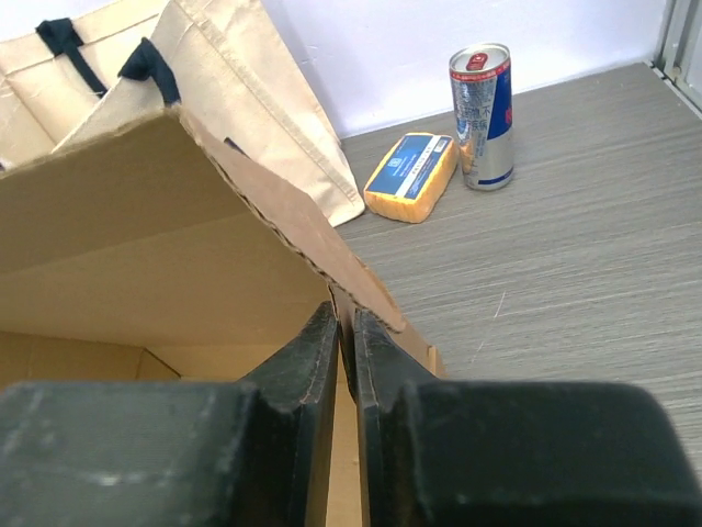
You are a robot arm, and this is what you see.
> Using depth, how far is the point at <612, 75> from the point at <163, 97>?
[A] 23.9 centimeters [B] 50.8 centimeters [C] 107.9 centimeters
B
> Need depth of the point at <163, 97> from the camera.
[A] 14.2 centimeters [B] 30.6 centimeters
B
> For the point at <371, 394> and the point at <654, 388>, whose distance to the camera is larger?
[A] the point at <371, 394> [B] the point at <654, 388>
B
